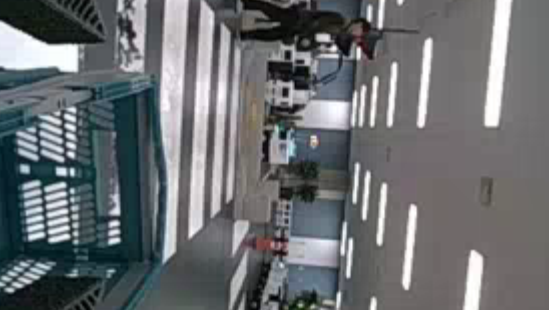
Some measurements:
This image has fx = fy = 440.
<question>Can you tell how far the point at [225, 261] is from the camera in meters? Tell me briefly.</question>
<answer>Maybe 6.24m.</answer>
<question>how far is it the point at [217, 277] to the point at [203, 43]
Give it in meters. Tell me briefly.</question>
<answer>3.06m or so.</answer>
<question>Calculate the distance from the point at [225, 261] to the point at [323, 155]. Give it in meters. Tell me briefly.</question>
<answer>Best guess: 8.13m.</answer>
<question>Quick one: the point at [323, 155] or the point at [203, 43], which is farther out from the camera? Answer in a sentence.</question>
<answer>The point at [323, 155] is deeper.</answer>
<question>Give the depth of the point at [217, 277] relative to the camera. Give it in meters. Answer in a sentence.</question>
<answer>The point at [217, 277] sits about 5.62m away.</answer>
<question>Please report the distance between the lens and the point at [429, 13]. Give it in meters. Tell me briefly.</question>
<answer>Depth: 6.31m.</answer>
